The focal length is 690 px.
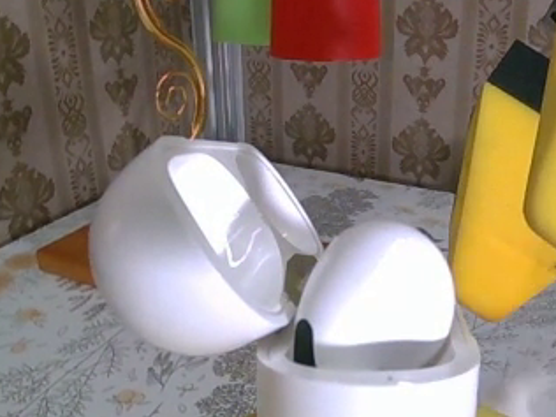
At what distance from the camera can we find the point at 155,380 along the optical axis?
0.437 m

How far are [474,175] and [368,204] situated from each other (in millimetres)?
506

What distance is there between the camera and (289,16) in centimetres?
48.3

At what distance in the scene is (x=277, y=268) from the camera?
0.070m

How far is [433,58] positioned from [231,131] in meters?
0.280

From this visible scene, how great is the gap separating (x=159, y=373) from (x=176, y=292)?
15.91 inches

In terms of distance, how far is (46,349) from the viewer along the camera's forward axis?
474mm

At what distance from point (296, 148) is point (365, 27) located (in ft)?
1.226

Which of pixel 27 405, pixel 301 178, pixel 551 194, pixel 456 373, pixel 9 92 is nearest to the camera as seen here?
pixel 456 373

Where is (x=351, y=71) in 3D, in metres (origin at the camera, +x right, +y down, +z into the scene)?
(0.084, -0.156, 0.774)

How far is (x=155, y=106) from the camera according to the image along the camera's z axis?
0.793 metres

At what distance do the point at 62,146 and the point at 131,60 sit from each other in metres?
0.126

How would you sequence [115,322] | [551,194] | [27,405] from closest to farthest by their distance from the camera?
1. [551,194]
2. [27,405]
3. [115,322]

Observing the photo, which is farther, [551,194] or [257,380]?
[551,194]

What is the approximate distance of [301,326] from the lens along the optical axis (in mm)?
64

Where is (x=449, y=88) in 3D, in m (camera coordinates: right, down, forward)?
(0.184, -0.128, 0.719)

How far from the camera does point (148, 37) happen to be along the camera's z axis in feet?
2.502

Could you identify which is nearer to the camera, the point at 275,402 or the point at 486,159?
the point at 275,402

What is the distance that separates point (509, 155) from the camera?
17.4 centimetres

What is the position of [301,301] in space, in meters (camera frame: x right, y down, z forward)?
(0.002, 0.009, 0.066)

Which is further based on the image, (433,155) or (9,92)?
(433,155)

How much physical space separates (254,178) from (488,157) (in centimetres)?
11.1

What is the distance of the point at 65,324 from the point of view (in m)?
0.503
